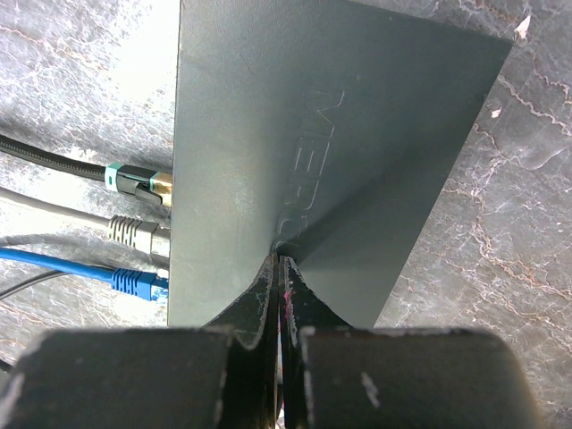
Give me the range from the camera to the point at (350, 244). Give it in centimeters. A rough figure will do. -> 14
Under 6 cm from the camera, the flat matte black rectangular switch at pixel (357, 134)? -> no
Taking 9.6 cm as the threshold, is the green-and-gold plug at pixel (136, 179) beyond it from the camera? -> yes
